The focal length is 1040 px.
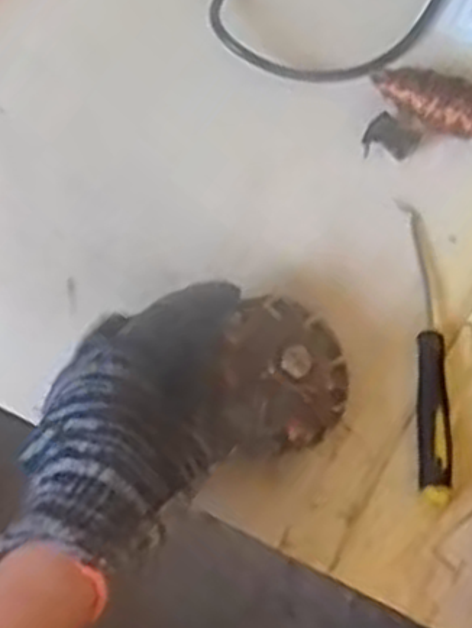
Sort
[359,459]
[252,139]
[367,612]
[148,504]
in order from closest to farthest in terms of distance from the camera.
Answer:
[148,504]
[359,459]
[252,139]
[367,612]

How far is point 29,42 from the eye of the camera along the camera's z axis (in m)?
0.63

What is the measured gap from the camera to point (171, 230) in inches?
22.82

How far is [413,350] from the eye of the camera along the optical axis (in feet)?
1.72

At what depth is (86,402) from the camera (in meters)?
0.45

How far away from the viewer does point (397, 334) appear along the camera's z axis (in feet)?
1.74

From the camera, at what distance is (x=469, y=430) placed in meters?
0.51

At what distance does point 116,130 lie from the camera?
0.61m

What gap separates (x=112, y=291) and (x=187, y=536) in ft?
1.40

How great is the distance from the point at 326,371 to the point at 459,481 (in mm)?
84

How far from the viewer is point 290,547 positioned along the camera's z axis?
0.50m

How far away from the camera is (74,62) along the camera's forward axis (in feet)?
2.05

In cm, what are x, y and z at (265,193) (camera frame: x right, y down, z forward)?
(1.7, -6.7, 57.7)

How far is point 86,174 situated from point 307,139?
129 millimetres

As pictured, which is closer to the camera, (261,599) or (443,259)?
(443,259)

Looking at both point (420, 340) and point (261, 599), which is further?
point (261, 599)

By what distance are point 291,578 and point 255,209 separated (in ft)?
1.46

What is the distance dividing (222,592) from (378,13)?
0.53 meters

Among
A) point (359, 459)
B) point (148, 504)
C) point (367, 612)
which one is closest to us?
point (148, 504)

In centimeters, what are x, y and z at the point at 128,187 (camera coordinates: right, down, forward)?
(-6.1, -7.2, 59.4)

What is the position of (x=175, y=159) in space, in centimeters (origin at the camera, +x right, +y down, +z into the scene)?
(-3.4, -8.8, 59.6)

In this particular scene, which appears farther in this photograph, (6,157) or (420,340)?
(6,157)

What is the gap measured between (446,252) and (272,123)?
0.413 ft
